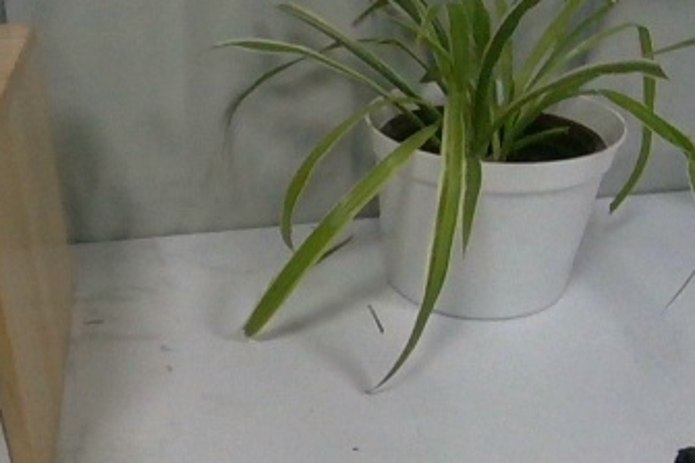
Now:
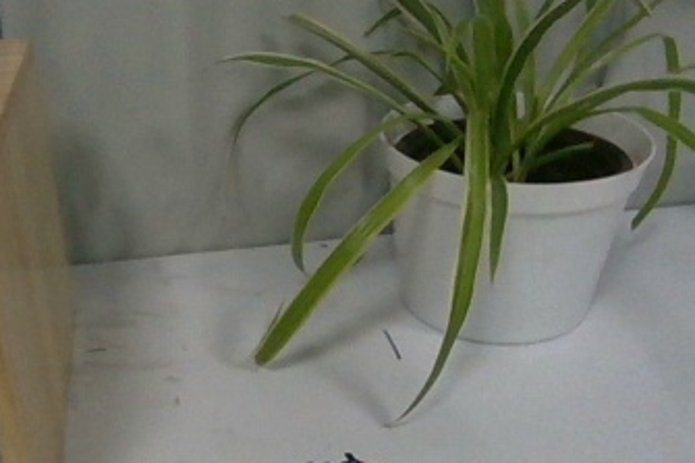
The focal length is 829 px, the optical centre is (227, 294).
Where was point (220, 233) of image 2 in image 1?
[215, 214]
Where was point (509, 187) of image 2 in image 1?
[483, 166]
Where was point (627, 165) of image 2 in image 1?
[600, 147]
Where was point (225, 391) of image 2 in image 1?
[214, 360]
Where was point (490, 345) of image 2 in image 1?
[469, 320]
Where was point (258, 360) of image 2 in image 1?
[246, 332]
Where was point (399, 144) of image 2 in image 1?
[384, 127]
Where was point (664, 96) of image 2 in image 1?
[636, 81]
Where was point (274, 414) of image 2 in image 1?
[261, 381]
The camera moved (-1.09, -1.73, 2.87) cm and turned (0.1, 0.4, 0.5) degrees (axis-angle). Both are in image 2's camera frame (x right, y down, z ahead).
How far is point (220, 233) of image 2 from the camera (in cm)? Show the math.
Match in image 1: (215, 214)
Lens distortion: small
Corrected for the turn = (215, 214) rotated by (-0.1, -0.4, -0.5) degrees = (209, 216)
Disparity in y = 216 - 233 = -17 px
Pixels from centre = 216 - 294 = -78 px
Depth = (focal length * move down - pixels from centre * move ahead) / disparity = (829 * (-1.73) - (-78) * 2.87) / (-17) = (-1434.17 - (-223.86)) / (-17) = -1210.31 / (-17) = 71.2 cm
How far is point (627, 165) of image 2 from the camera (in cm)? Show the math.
Match in image 1: (600, 147)
Lens distortion: small
Corrected for the turn = (600, 147) rotated by (-0.1, -0.4, -0.5) degrees = (592, 146)
Disparity in x = 592 - 627 = -35 px
Pixels from centre = 592 - 227 = 365 px
Depth = (focal length * move right - pixels from centre * move ahead) / disparity = (829 * (-1.09) - 365 * 2.87) / (-35) = (-903.61 - 1047.55) / (-35) = -1951.16 / (-35) = 55.7 cm
